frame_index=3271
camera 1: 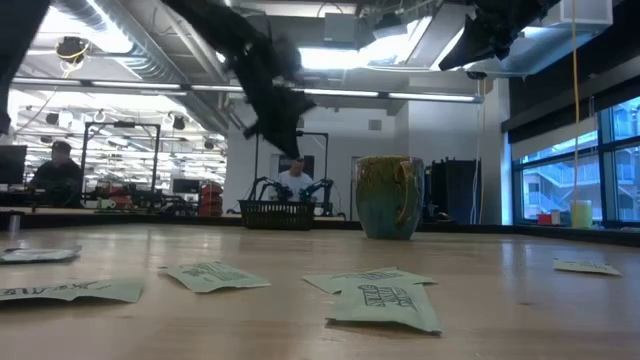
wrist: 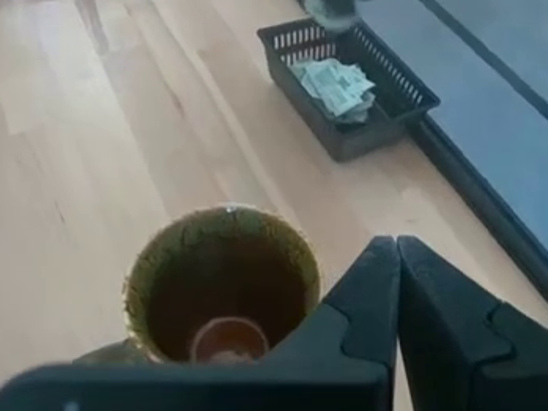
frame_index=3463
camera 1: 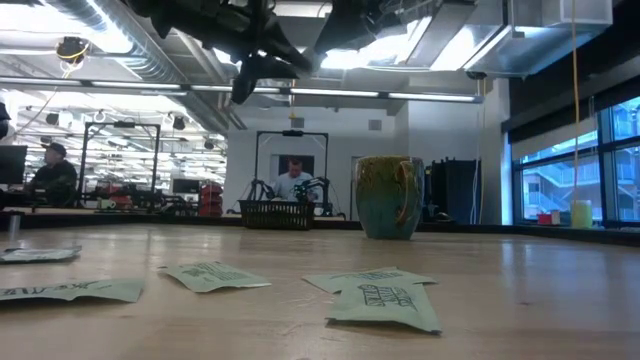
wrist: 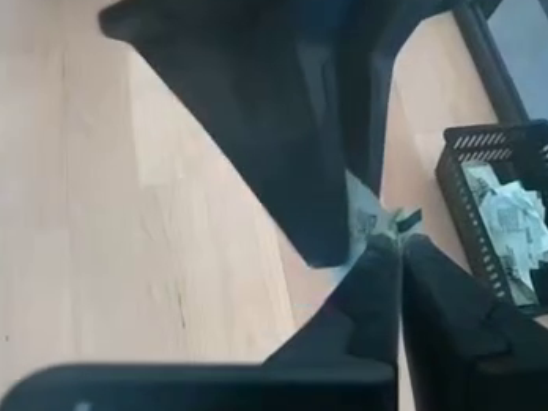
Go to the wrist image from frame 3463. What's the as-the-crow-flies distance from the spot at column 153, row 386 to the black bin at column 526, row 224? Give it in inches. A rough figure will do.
around 16 inches

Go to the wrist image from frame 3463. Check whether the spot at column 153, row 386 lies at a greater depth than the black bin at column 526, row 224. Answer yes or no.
no

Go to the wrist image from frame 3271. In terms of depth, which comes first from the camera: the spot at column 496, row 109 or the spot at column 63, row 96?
the spot at column 63, row 96

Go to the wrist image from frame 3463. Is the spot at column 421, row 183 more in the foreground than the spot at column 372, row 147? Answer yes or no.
no

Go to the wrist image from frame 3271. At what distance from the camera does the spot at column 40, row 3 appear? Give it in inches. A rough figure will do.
around 23 inches

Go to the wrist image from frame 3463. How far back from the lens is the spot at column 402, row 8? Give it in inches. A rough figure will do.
around 6 inches

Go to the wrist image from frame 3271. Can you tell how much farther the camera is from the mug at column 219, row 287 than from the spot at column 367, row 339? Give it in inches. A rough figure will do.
around 11 inches

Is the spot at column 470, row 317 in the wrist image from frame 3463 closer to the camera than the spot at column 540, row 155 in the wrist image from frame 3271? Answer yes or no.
yes

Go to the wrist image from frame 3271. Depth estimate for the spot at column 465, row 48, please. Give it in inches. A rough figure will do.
around 79 inches

